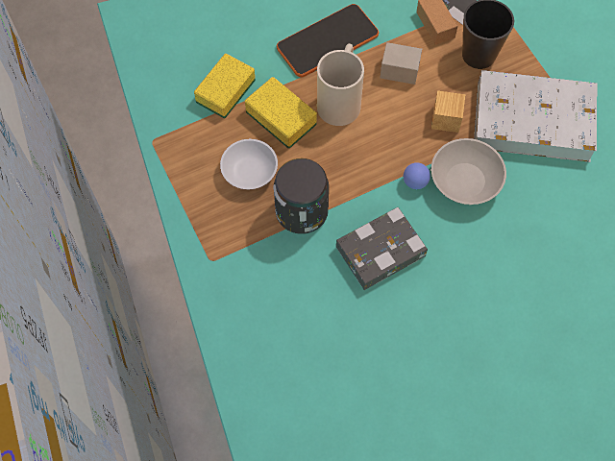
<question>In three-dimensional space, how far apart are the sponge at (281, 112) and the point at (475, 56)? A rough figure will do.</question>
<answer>0.3 m.</answer>
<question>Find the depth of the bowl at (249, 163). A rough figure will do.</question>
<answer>1.4 m.</answer>
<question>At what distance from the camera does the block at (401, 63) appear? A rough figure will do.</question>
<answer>1.4 m.</answer>
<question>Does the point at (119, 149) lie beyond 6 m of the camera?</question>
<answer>Nope.</answer>
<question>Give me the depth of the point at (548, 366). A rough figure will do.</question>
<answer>1.3 m.</answer>
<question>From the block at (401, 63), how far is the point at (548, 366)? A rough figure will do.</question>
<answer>0.5 m.</answer>
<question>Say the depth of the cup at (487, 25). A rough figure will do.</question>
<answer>1.5 m.</answer>
